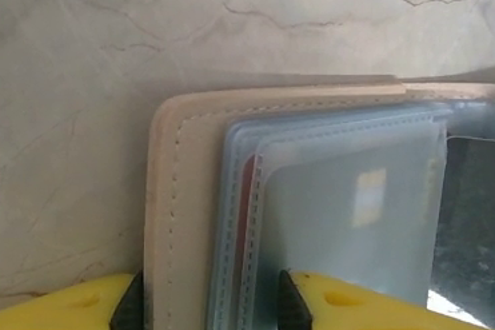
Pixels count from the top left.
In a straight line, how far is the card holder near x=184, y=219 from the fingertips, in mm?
Approximately 17 mm
